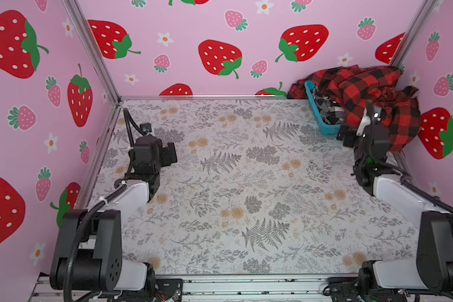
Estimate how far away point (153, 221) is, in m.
0.886
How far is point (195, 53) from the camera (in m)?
1.092
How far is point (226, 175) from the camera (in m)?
0.995
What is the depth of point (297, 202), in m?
0.926
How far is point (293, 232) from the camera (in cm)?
86.2
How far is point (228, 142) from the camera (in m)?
1.083
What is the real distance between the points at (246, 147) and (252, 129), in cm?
9.5
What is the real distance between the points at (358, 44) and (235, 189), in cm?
73.3
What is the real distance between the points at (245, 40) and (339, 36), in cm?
35.8
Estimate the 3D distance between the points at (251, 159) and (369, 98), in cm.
49.2
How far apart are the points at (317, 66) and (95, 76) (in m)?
0.917
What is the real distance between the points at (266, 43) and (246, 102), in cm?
27.5
